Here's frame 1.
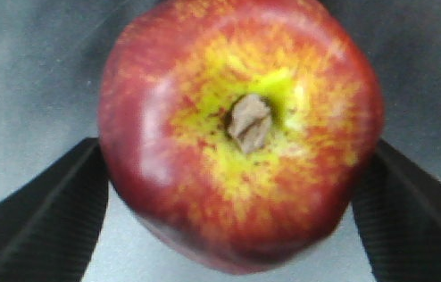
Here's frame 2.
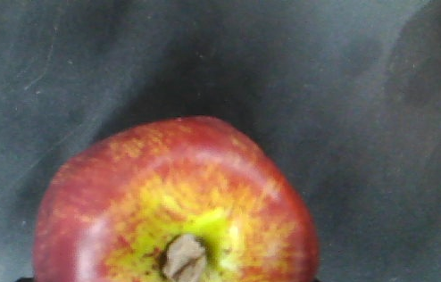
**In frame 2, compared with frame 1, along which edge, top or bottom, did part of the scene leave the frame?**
bottom

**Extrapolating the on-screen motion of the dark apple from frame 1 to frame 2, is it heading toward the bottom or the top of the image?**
the bottom

